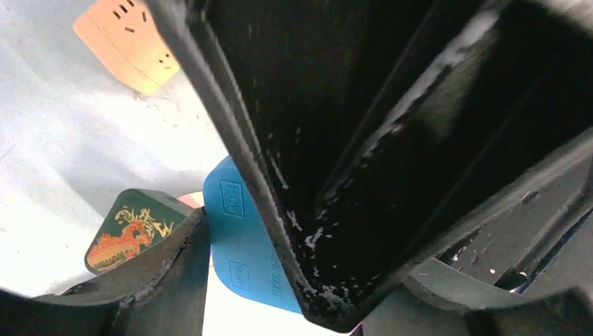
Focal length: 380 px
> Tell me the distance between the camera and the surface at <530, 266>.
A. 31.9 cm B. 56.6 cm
A
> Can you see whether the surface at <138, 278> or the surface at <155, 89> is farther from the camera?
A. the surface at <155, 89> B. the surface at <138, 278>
A
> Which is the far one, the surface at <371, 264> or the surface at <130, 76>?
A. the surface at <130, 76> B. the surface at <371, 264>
A
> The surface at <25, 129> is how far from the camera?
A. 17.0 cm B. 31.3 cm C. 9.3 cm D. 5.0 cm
B
